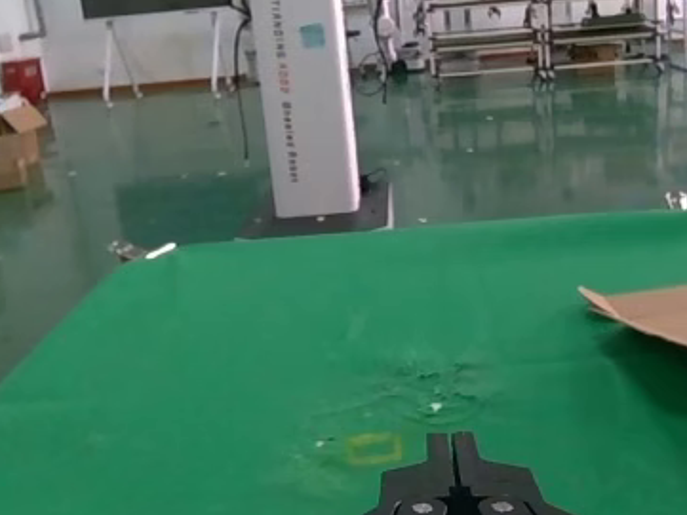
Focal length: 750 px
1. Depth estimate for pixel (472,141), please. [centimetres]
Roughly 412 centimeters
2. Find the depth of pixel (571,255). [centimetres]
Roughly 81 centimeters
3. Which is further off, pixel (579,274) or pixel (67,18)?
Pixel (67,18)
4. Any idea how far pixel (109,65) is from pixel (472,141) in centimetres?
Roughly 403 centimeters
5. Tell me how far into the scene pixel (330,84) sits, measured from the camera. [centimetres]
Roughly 279 centimeters
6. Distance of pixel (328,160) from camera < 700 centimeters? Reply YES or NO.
YES
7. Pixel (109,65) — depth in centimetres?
Roughly 677 centimeters
